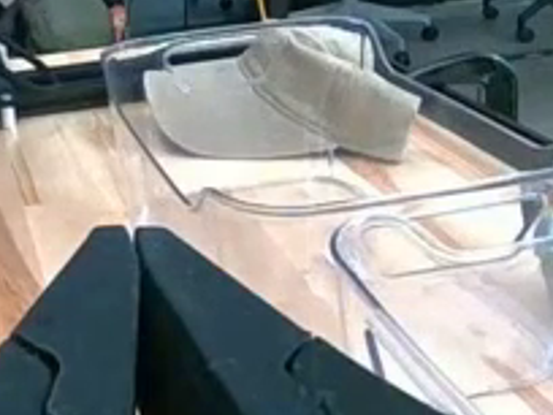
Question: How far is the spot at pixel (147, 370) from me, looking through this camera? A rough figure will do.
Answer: 4 in.

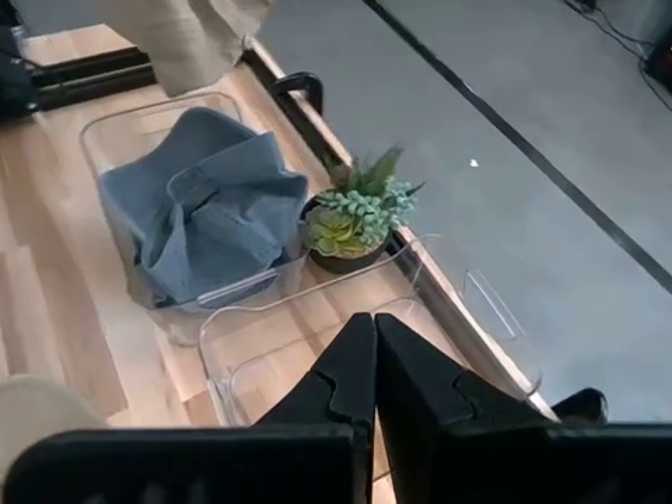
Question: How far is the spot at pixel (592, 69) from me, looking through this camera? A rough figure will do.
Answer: 95 in.

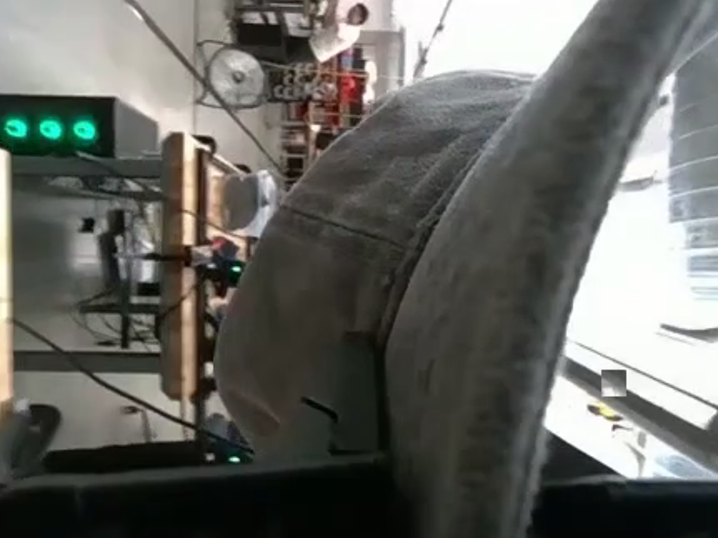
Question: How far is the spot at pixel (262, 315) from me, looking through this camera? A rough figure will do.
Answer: 5 in.

